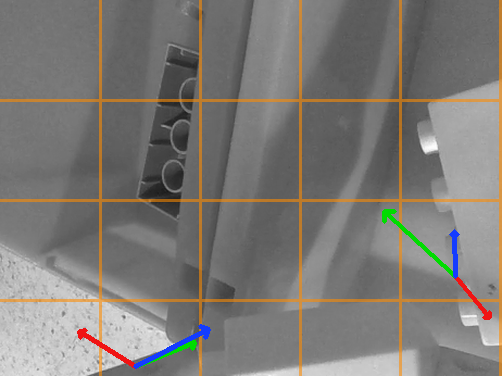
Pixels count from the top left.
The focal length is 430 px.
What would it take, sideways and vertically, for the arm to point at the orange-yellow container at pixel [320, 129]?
0.3cm right; 4.6cm up
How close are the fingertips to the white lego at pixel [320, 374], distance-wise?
1.3cm
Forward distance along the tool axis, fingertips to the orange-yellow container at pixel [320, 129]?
2.6cm
